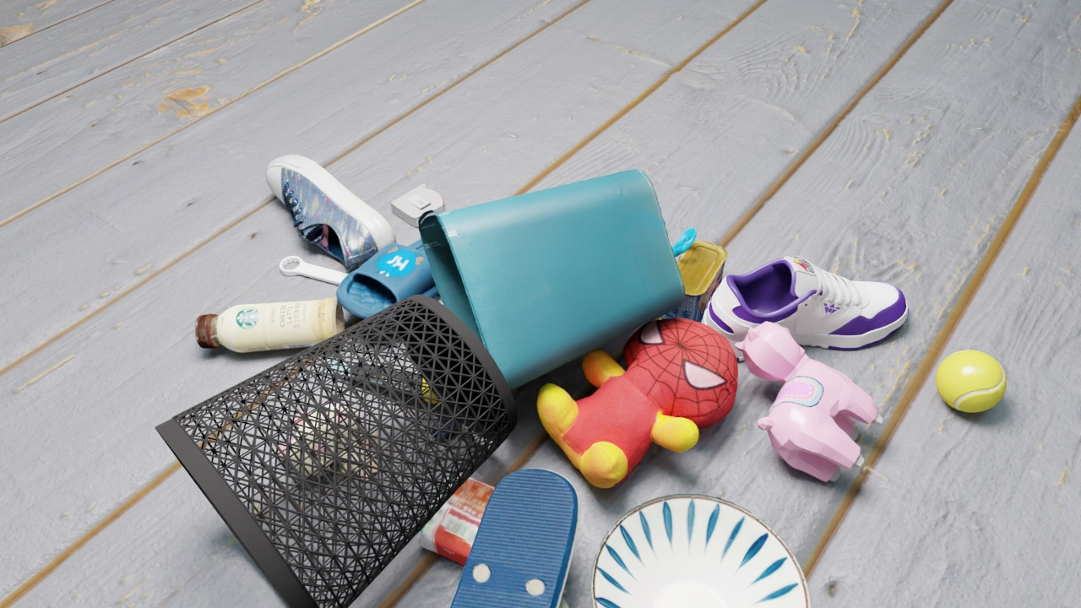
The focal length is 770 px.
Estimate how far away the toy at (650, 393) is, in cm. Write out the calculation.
Opposite edges: (553, 440), (733, 350)
True size ≈ 20.6 cm
Apparent size = √((733 - 553)² + (440 - 350)²) = 201 px
Depth = focal length · true size / apparent size = 770 · 20.6 / 201 = 78.9 cm
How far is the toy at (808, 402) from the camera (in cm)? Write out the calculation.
Opposite edges: (742, 355), (859, 447)
True size ≈ 15.1 cm
Apparent size = √((859 - 742)² + (447 - 355)²) = 149 px
Depth = focal length · true size / apparent size = 770 · 15.1 / 149 = 78.0 cm
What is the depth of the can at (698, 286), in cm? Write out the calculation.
Opposite edges: (705, 241), (686, 318)
True size ≈ 9.5 cm
Apparent size = √((705 - 686)² + (318 - 241)²) = 79 px
Depth = focal length · true size / apparent size = 770 · 9.5 / 79 = 92.6 cm
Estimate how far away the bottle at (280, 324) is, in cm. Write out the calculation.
Opposite edges: (195, 332), (344, 320)
True size ≈ 17.4 cm
Apparent size = √((344 - 195)² + (332 - 320)²) = 149 px
Depth = focal length · true size / apparent size = 770 · 17.4 / 149 = 89.9 cm
